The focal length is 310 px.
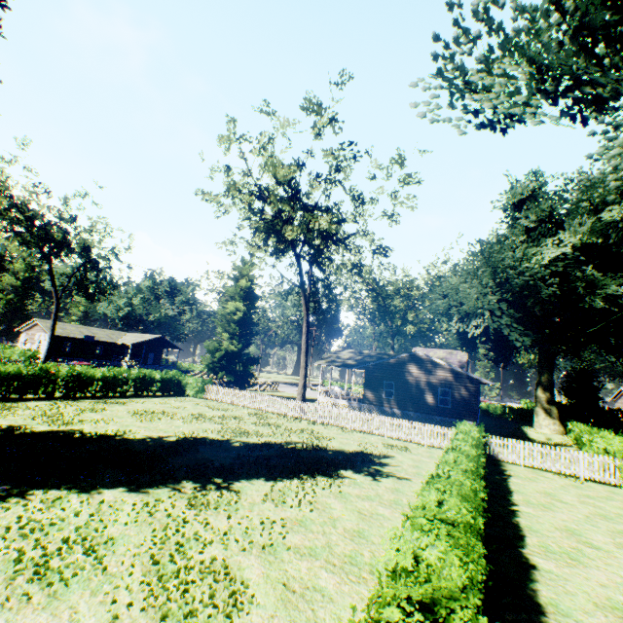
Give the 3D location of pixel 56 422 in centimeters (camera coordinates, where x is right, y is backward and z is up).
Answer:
(-1207, -1477, -529)

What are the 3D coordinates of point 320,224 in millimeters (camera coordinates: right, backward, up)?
(642, -21625, 6048)

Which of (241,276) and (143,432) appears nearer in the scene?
(143,432)

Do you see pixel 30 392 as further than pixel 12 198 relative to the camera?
No

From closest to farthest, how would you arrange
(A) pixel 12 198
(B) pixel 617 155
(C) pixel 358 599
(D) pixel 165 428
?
(C) pixel 358 599 < (B) pixel 617 155 < (D) pixel 165 428 < (A) pixel 12 198

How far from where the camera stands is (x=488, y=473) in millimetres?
15008

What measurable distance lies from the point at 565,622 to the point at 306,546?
4.96 m

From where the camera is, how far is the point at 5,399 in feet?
61.8

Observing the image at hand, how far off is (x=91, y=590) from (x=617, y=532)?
1435cm

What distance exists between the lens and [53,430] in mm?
13672

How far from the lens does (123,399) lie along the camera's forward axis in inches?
931

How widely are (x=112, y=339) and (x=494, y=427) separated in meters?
60.6

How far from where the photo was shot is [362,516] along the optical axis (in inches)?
352

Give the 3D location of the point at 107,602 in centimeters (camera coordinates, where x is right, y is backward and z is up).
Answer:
(-324, -494, -461)

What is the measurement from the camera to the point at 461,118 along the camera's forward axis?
34.6 feet

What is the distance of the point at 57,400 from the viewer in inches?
803

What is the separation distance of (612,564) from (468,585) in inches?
302

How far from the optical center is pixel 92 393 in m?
23.1

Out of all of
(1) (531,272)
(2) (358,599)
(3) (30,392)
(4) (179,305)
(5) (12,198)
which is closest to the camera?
(2) (358,599)

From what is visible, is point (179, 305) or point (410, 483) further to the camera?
point (179, 305)

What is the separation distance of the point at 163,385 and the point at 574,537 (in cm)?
2852

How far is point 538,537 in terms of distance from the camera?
29.2ft

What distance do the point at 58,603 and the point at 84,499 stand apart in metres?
3.62
